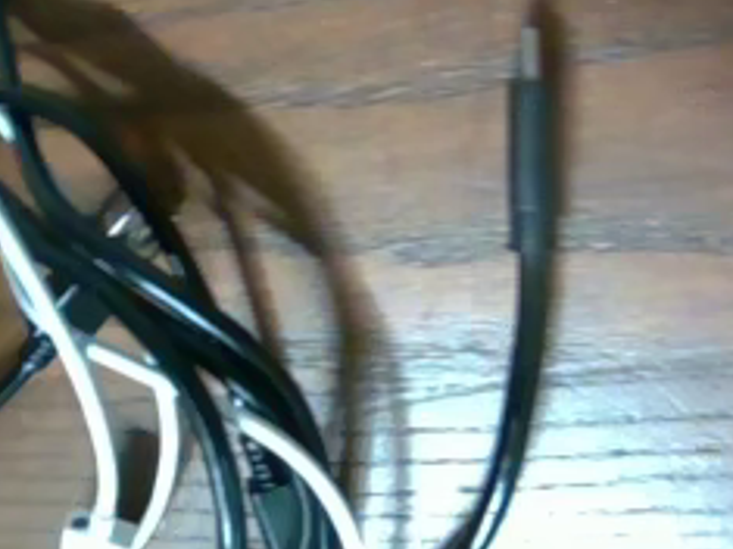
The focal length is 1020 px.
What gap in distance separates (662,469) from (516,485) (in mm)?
22

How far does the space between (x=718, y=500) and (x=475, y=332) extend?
0.044m

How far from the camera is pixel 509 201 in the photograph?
0.541ft

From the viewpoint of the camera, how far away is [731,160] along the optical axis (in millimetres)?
156

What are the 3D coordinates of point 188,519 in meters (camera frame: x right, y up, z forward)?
(-0.035, -0.048, 0.196)

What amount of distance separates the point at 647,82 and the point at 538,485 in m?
0.064

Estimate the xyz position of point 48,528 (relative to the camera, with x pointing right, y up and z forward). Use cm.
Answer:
(-6.7, -5.5, 20.7)

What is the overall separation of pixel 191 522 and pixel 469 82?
0.097 meters

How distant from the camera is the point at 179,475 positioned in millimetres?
194

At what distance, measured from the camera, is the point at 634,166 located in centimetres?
16.0

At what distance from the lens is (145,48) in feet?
0.570

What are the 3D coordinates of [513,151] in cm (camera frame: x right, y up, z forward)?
(2.0, 1.8, 16.3)

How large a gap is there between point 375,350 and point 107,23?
73mm

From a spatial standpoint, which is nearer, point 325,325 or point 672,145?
point 672,145

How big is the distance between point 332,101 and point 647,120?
0.149 feet

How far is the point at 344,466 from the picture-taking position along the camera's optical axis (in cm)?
18.4

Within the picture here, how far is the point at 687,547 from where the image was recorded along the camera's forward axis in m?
0.172

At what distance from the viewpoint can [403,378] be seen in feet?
0.580

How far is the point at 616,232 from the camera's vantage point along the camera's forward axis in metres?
0.162

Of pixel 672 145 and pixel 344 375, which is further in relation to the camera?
pixel 344 375
